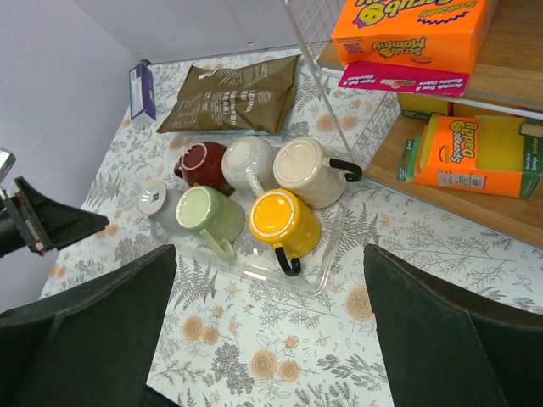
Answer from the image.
If the gripper's shell got scuffed by the black handle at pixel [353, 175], which side, right or left in the camera's view, would the scuff least likely be on?
(1) left
(2) right
=> 1
For someone opposite the camera, to bring the green mug at pixel [209, 215] closer to the black handle, should I say move it to your left or right?
(1) left
(2) right
=> 1
To move the view from the white mug at pixel [306, 171] over to the green mug at pixel [209, 215], should the frame pan left or right?
(1) right
(2) left
=> 2
